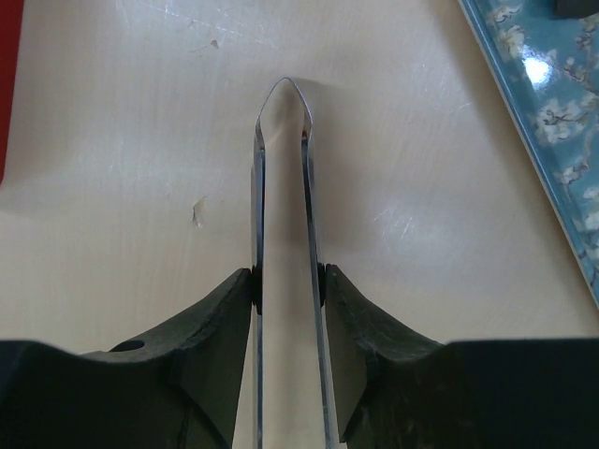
Estimate the camera's range to pixel (117, 24). [metres] Round it. Number only. -> 0.14
From this vantage point, how far off is pixel (509, 224) (metres)? Round it. Number only. -> 0.16
Quick one: pixel (73, 36) nearer the lens than pixel (529, 34)? Reply YES or NO. -> NO
Under 0.06 m from the camera, pixel (450, 125)? Reply YES or NO. -> NO
Can you see whether pixel (328, 363) or pixel (468, 36) is farther from the camera? -> pixel (328, 363)
Distance between pixel (529, 34) and pixel (73, 36) please
[metres] Round it. Number only. -> 0.17
How far apart are pixel (450, 125) and pixel (117, 24) in real space, point to point (metres)? Round it. Number only. -> 0.14
